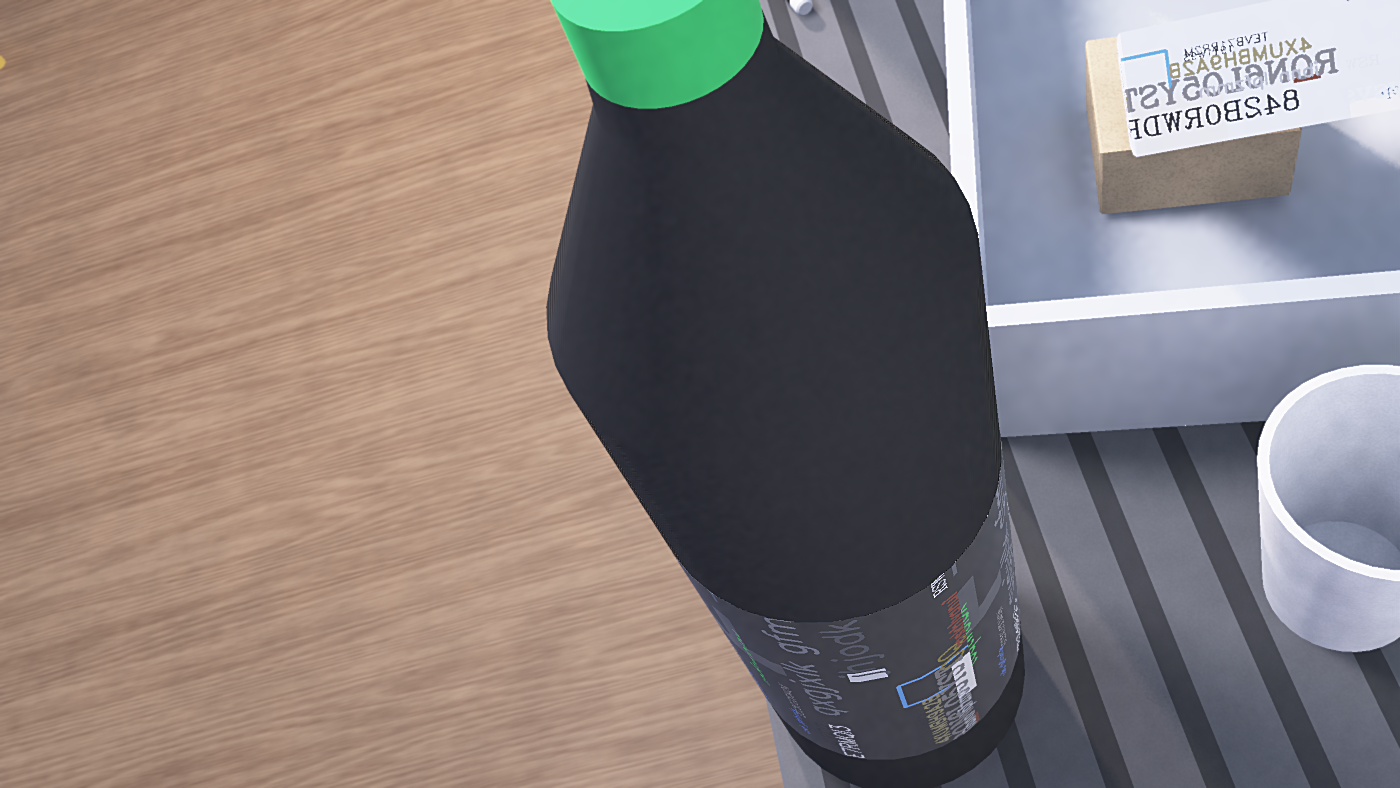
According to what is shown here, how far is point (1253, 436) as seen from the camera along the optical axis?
1.489 feet

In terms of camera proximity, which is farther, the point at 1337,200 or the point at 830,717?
the point at 1337,200

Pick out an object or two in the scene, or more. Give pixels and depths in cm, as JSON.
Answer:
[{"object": "bottle", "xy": [795, 381], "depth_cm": 22.0}]

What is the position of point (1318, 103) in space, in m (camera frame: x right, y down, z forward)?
(0.184, -0.087, 0.377)

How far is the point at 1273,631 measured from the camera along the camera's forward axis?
417mm

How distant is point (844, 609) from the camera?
28.7cm

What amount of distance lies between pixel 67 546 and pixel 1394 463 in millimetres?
1324

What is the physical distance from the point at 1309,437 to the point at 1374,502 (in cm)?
4.6

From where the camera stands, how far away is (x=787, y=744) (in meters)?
0.438

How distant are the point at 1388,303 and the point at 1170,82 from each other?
0.097 metres

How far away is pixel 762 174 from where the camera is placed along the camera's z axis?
204 millimetres

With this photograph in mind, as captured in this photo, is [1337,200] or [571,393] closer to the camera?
[571,393]

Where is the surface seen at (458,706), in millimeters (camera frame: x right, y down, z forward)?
(-219, 283, 1146)

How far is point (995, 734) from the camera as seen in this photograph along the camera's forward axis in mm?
410

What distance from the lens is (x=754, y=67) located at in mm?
195

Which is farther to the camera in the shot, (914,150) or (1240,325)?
(1240,325)

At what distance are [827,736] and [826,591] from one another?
0.385 feet

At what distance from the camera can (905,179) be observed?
0.744 ft
